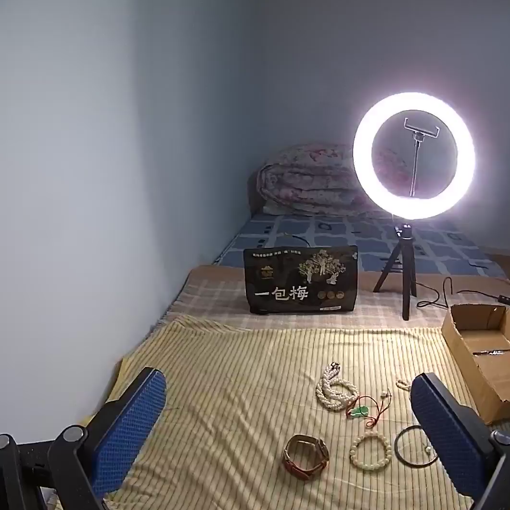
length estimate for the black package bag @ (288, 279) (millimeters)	234
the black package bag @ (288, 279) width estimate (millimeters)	141
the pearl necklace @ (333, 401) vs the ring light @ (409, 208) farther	ring light
